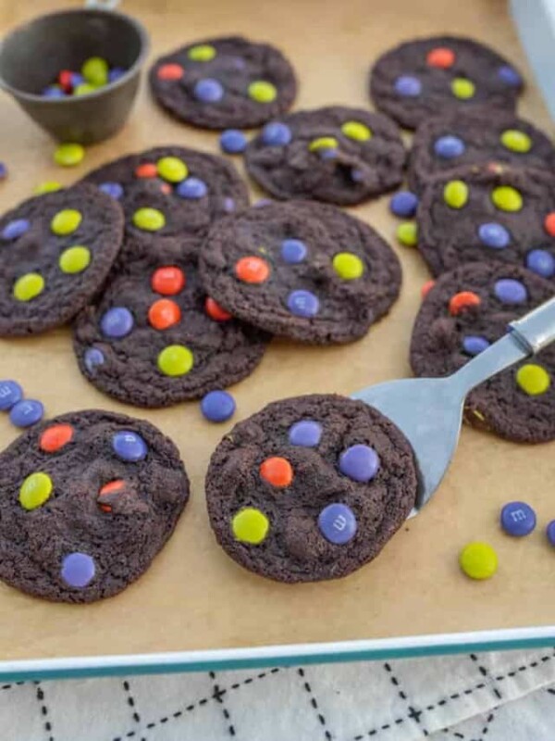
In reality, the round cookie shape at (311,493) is 7.5 centimetres wide.
